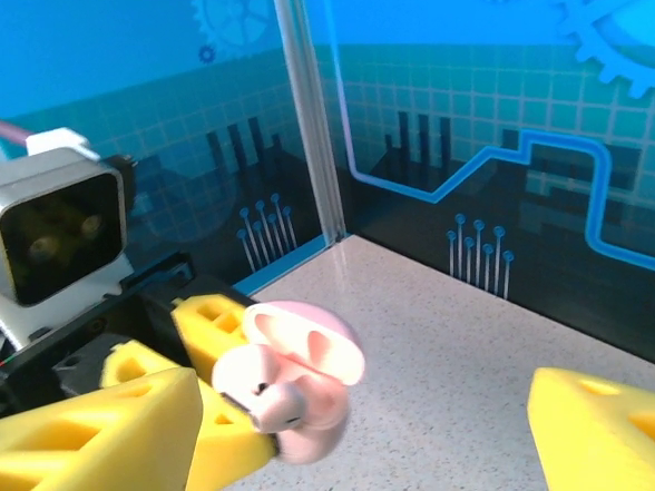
### Which way is the lid @ (305, 332), left or right of the gripper jaws?
[A] right
[B] left
B

